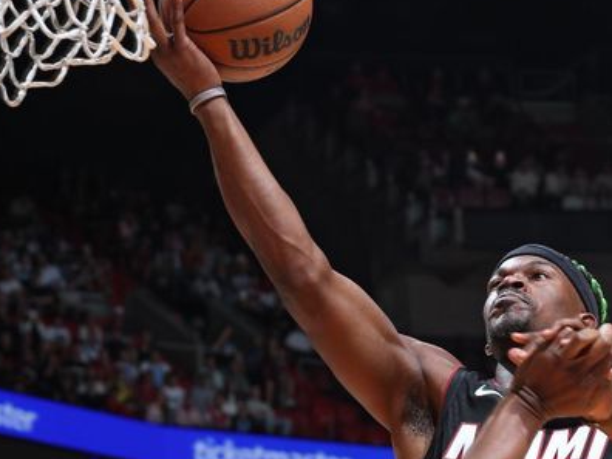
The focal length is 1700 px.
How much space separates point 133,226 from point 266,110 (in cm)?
394

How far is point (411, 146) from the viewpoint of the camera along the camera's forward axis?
23091 mm

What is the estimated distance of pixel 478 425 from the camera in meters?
3.48

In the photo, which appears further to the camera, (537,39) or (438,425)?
(537,39)

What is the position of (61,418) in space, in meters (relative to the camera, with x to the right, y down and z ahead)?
(-2.37, 1.83, 16.57)

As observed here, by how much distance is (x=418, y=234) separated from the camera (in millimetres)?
21840

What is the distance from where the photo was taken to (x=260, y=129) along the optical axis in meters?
24.8

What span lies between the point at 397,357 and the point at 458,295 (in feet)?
62.1

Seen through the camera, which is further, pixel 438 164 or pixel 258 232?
pixel 438 164

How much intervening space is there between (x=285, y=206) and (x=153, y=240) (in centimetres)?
1807

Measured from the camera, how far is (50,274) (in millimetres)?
18617

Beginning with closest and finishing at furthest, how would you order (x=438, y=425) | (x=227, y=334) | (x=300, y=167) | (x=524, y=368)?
(x=524, y=368) < (x=438, y=425) < (x=227, y=334) < (x=300, y=167)

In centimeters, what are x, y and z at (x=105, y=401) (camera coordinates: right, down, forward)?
(-200, 172, 1711)

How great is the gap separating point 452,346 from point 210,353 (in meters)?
3.66

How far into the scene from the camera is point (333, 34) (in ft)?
81.9

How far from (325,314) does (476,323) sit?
19036 millimetres

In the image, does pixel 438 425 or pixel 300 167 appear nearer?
pixel 438 425

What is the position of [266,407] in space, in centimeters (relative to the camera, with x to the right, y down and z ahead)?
(-43, 192, 1837)

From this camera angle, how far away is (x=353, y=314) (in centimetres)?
355

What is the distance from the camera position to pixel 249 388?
18.9 meters

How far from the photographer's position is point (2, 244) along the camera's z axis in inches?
741

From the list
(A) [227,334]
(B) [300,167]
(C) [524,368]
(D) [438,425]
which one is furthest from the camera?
(B) [300,167]

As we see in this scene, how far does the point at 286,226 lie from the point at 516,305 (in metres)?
0.51
